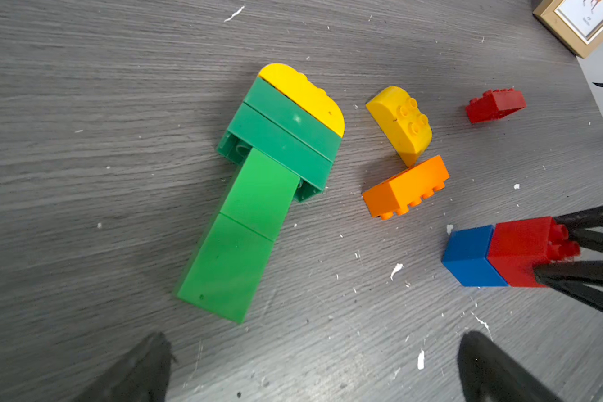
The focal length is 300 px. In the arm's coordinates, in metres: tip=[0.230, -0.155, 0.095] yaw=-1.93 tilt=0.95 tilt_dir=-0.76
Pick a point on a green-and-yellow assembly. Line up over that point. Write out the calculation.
Green-and-yellow assembly: pixel (266, 182)
Spot straight below the gripper: (236, 333)
Gap right in the picture ≈ 0.000 m
Gap up in the picture ≈ 0.068 m
Picture right, in the arm's axes = (cos(yaw), sin(yaw)) = (cos(-1.93), sin(-1.93)) = (-0.352, -0.936)
Picture up, in the arm's axes = (-sin(yaw), cos(yaw)) = (0.936, -0.352)
Move = gap right * picture right + gap up * picture up = 0.000 * (-0.352, -0.936) + 0.068 * (0.936, -0.352) = (0.064, -0.024) m
New position = tip + move = (0.230, -0.155) + (0.064, -0.024) = (0.294, -0.179) m
Distance to move = sqrt(0.064^2 + (-0.024)^2) = 0.068 m
Lined up before moving (within 0.02 m)? 0.068 >= 0.02, so no
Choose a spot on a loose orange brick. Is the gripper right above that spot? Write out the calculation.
Loose orange brick: pixel (407, 186)
Spot straight below the gripper: (236, 333)
Gap right in the picture ≈ 0.102 m
Gap up in the picture ≈ 0.084 m
Picture right, in the arm's axes = (cos(yaw), sin(yaw)) = (cos(-1.93), sin(-1.93)) = (-0.352, -0.936)
Picture up, in the arm's axes = (-sin(yaw), cos(yaw)) = (0.936, -0.352)
Move = gap right * picture right + gap up * picture up = 0.102 * (-0.352, -0.936) + 0.084 * (0.936, -0.352) = (0.043, -0.125) m
New position = tip + move = (0.230, -0.155) + (0.043, -0.125) = (0.273, -0.280) m
Distance to move = sqrt(0.043^2 + (-0.125)^2) = 0.132 m
Lined up (within 0.02 m)? 0.132 >= 0.02, so no
